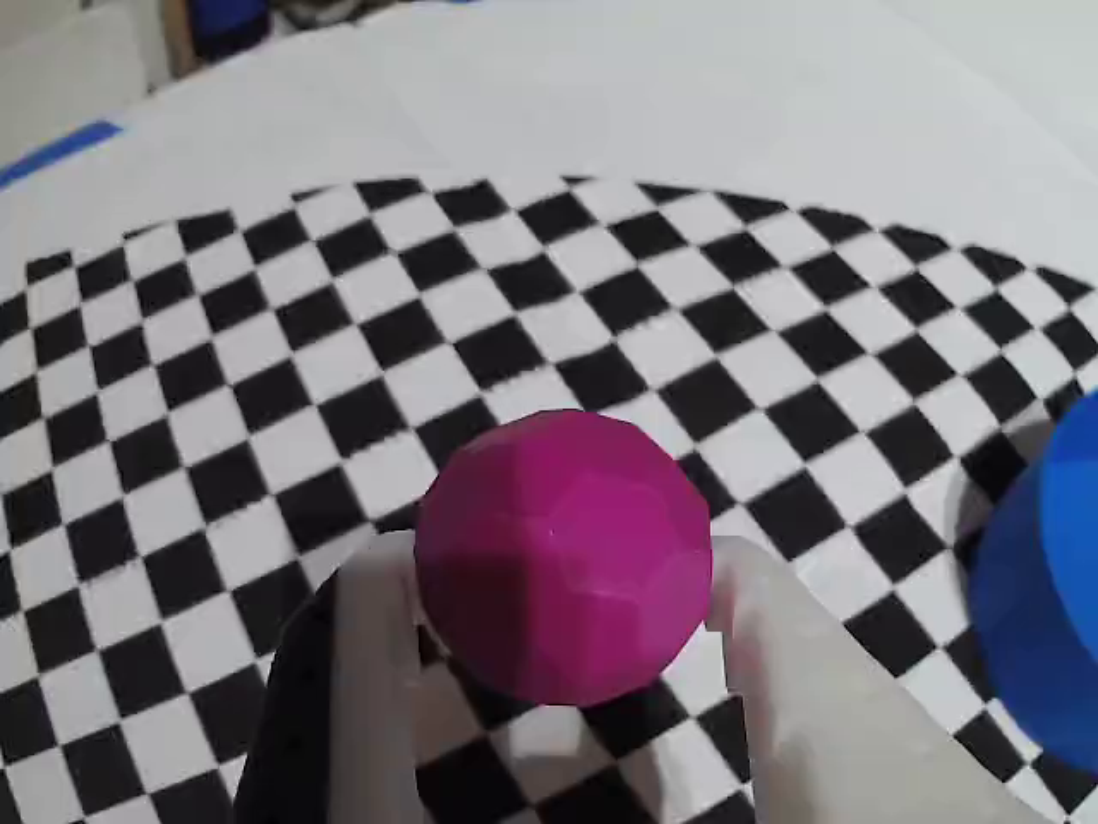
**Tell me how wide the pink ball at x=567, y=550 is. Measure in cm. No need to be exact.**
4 cm

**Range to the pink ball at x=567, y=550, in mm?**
104 mm

